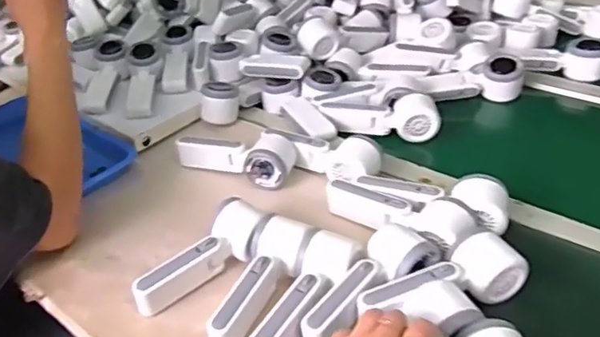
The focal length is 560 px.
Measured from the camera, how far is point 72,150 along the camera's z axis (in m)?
0.649

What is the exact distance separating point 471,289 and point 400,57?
1.610ft

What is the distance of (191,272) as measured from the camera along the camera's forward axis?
578mm

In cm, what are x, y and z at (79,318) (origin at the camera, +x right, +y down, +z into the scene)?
(-22.7, 15.4, 56.2)

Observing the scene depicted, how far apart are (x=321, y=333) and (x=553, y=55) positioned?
2.264 ft

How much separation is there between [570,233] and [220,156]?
42.5 centimetres

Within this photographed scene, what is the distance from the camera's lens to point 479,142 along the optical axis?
3.107 feet

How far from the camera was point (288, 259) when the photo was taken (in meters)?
0.582

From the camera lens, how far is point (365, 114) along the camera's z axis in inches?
32.87

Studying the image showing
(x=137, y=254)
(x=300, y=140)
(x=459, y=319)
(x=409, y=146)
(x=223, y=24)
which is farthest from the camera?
(x=223, y=24)

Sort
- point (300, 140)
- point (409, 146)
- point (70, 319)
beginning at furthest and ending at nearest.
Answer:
1. point (409, 146)
2. point (300, 140)
3. point (70, 319)

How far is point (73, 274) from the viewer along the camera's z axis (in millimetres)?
637

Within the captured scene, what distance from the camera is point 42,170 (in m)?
0.623

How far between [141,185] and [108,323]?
0.894 ft

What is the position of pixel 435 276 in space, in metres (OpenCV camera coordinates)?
(0.125, 0.101, 0.549)

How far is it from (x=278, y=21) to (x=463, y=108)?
1.174ft

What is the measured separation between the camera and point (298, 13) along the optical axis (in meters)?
1.046

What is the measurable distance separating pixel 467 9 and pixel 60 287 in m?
0.853

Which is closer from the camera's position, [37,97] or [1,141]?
[37,97]

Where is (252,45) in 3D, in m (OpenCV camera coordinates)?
(-0.081, -0.206, 0.940)

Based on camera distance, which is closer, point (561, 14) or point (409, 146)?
point (409, 146)

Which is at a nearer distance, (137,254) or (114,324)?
(114,324)

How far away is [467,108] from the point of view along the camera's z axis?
93.6 cm
